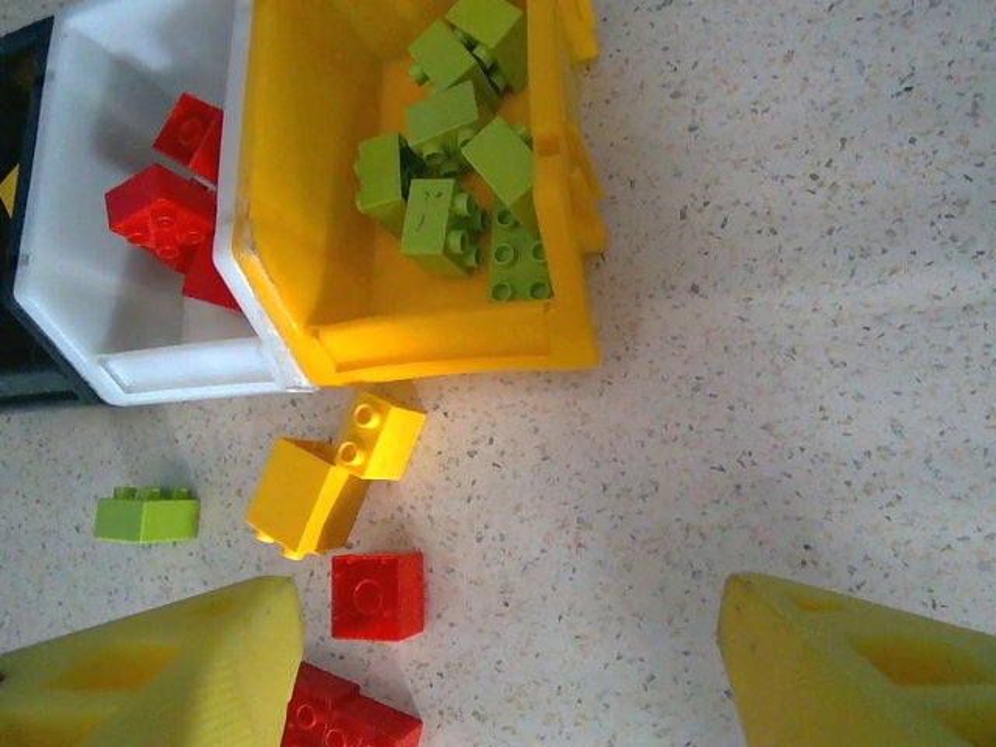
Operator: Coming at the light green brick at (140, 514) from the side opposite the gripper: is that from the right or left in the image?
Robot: left
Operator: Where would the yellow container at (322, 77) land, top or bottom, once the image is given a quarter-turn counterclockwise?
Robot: bottom
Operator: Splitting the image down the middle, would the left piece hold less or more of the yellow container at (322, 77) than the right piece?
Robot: more
